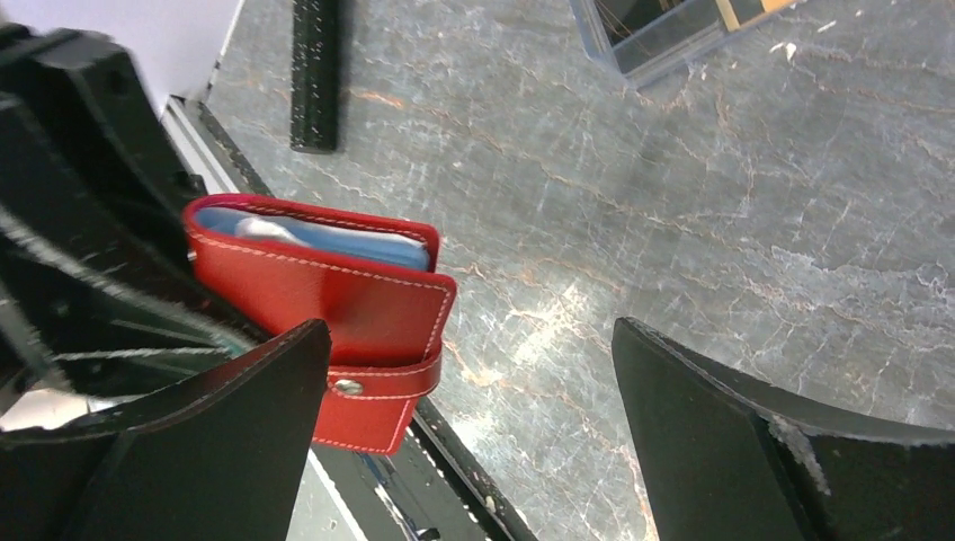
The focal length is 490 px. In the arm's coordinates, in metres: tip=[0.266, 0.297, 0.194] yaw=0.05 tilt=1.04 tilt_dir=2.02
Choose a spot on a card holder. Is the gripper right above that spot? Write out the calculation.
Card holder: pixel (349, 276)
Going straight down, the gripper lands at: (638, 308)
Gap right in the picture ~ -0.022 m
Gap up in the picture ~ 0.015 m
Picture right, in the arm's axes = (cos(yaw), sin(yaw)) = (cos(0.05), sin(0.05)) = (0.999, 0.050)
Picture up, in the arm's axes = (-sin(yaw), cos(yaw)) = (-0.050, 0.999)
Move = gap right * picture right + gap up * picture up = -0.022 * (0.999, 0.050) + 0.015 * (-0.050, 0.999) = (-0.023, 0.014) m
Target = tip + move = (0.266, 0.297) + (-0.023, 0.014) = (0.243, 0.311) m
Length of the move = sqrt((-0.023)**2 + 0.014**2) = 0.027 m
Lined up (within 0.02 m)? 0.027 >= 0.02, so no
